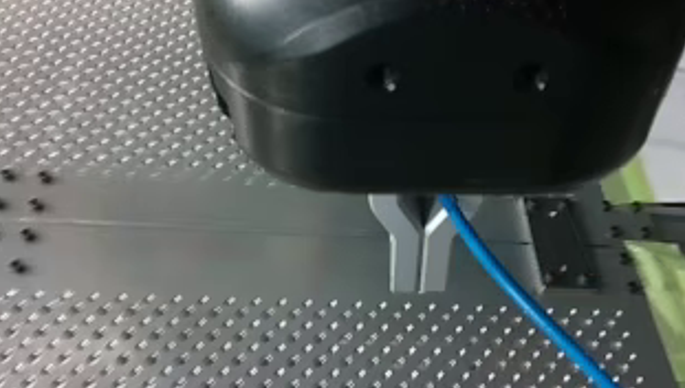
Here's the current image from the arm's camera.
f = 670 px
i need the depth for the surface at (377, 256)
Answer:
56.0 cm or so.
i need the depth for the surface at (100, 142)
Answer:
61.1 cm or so.
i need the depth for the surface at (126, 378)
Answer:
47.2 cm or so.
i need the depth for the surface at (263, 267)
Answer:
54.2 cm or so.
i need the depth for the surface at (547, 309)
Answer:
54.1 cm or so.
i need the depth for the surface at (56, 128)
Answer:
61.5 cm or so.
